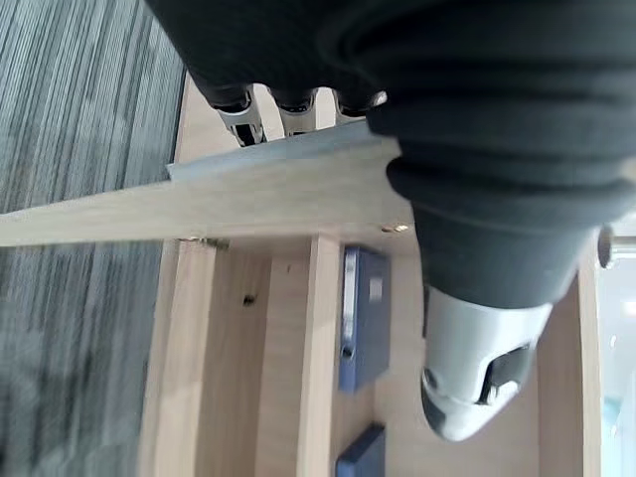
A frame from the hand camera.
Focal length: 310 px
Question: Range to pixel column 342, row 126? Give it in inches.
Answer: Pixel column 342, row 126 appears at a camera distance of 4.5 inches.

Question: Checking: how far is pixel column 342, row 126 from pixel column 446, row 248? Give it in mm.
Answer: The real-world distance between pixel column 342, row 126 and pixel column 446, row 248 is approximately 69 millimeters.

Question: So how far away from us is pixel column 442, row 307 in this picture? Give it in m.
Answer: Pixel column 442, row 307 is at a depth of 0.080 meters.

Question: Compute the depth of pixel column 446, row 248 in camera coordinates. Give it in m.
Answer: From the lens, pixel column 446, row 248 is about 0.069 meters away.

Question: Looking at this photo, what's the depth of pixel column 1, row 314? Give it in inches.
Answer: Pixel column 1, row 314 lies at roughly 19.9 inches from the camera.

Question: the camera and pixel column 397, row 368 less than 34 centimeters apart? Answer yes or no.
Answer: No

